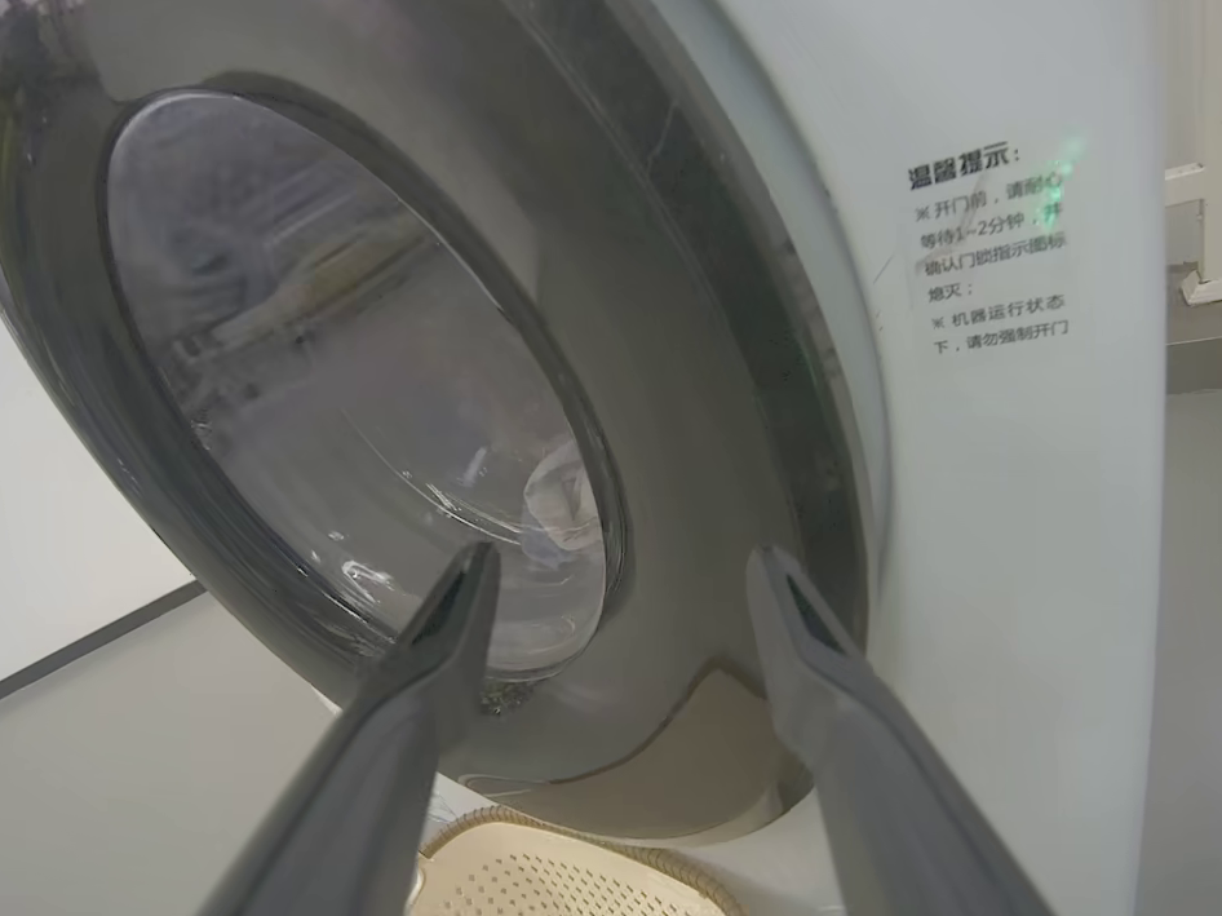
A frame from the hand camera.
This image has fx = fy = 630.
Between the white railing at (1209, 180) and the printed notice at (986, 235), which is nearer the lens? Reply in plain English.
The printed notice, it seems.
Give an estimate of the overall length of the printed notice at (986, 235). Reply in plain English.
4.0 cm or so.
